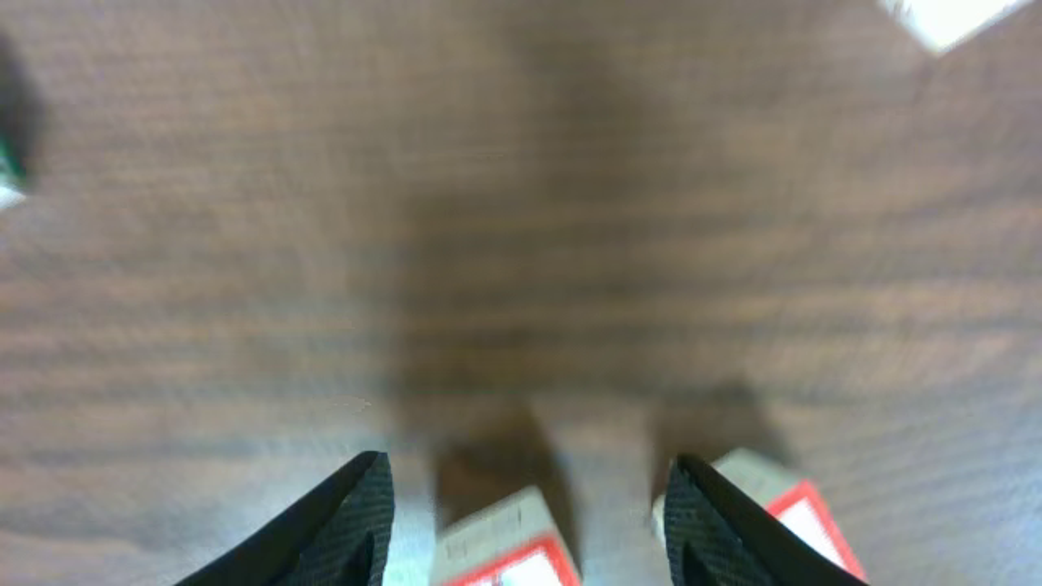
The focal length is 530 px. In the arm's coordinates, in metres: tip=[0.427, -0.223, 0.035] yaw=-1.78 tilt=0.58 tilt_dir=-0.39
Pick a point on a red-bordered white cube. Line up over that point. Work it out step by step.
Red-bordered white cube: pixel (500, 551)
Spot straight below the gripper: (501, 439)
Offset right in the picture ≈ -0.002 m
Offset up in the picture ≈ -0.019 m
Picture right, in the arm's axes = (cos(yaw), sin(yaw)) = (cos(-1.78), sin(-1.78)) = (-0.208, -0.978)
Picture up, in the arm's axes = (-sin(yaw), cos(yaw)) = (0.978, -0.208)
Move = offset right * picture right + offset up * picture up = -0.002 * (-0.208, -0.978) + (-0.019) * (0.978, -0.208) = (-0.018, 0.006) m
New position = tip + move = (0.427, -0.223) + (-0.018, 0.006) = (0.409, -0.217) m
Distance to move = sqrt((-0.018)^2 + 0.006^2) = 0.019 m
Lined up to begin with (within 0.02 m)? 0.019 < 0.02, so yes
